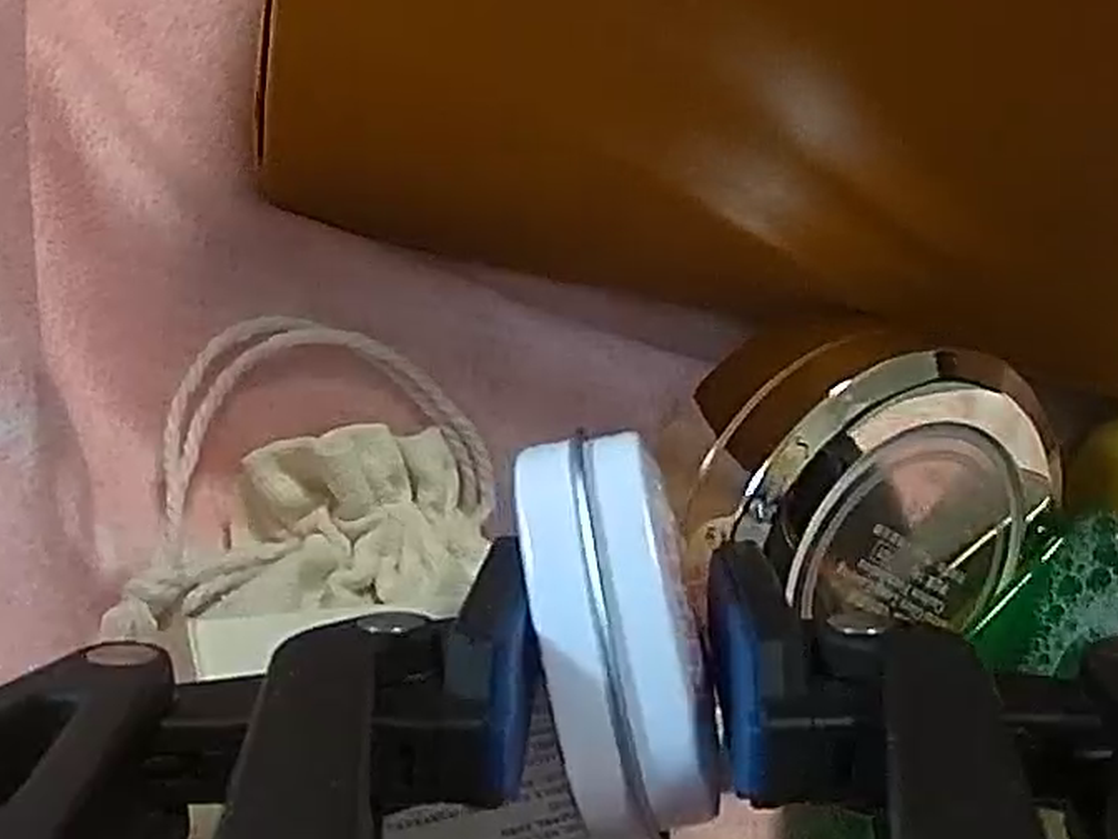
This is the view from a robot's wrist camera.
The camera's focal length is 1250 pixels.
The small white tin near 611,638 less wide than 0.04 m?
yes
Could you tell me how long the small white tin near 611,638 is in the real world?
4.3 cm
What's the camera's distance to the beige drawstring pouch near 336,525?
17.3 cm
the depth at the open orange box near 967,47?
15.6 cm
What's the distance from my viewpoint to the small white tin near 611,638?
12.1 cm
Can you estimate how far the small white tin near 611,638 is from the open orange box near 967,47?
8.7 cm
